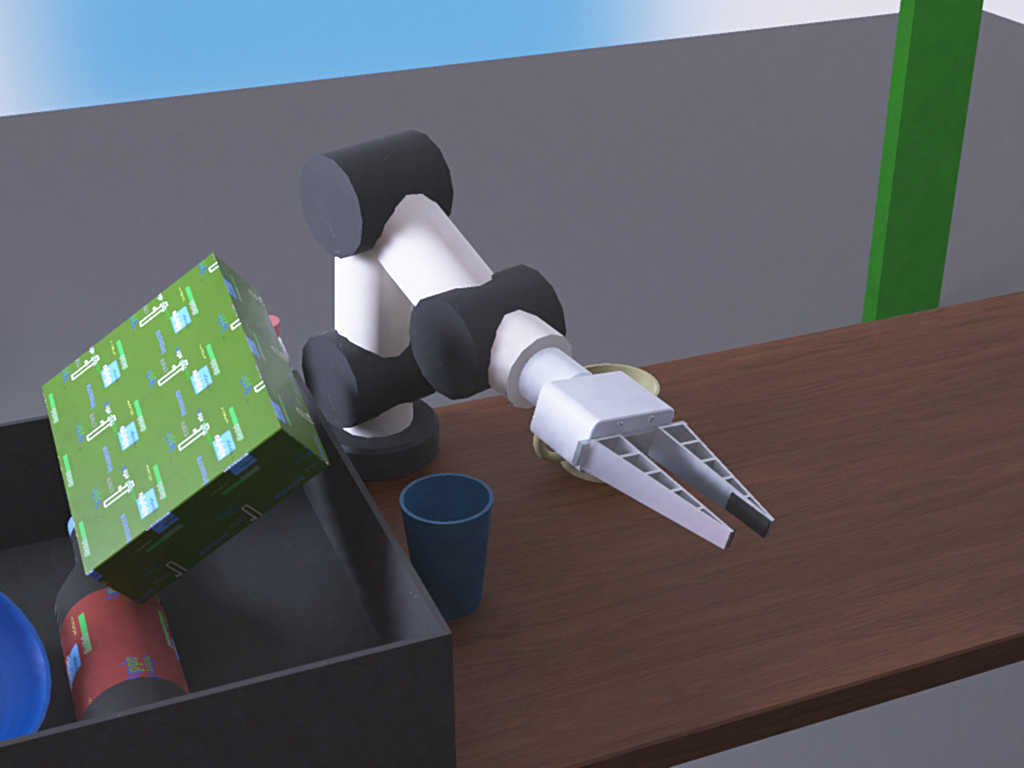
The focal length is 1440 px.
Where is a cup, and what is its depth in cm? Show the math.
Location: (449, 544)
Opposite edges: (441, 473), (467, 615)
Size in the image = sqrt((467 - 441)^2 + (615 - 473)^2) = 144 px
Actual size ≈ 11.5 cm
Depth = focal length * actual size / size in the image = 1440 * 11.5 / 144 = 115.0 cm
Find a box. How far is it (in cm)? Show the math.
Location: (179, 431)
Opposite edges: (70, 508), (282, 350)
Size in the image = sqrt((282 - 70)^2 + (508 - 350)^2) = 264 px
Actual size ≈ 19.0 cm
Depth = focal length * actual size / size in the image = 1440 * 19.0 / 264 = 103.6 cm
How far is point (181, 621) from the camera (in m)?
1.137
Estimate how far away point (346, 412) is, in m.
1.297
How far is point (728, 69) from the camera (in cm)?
585.5
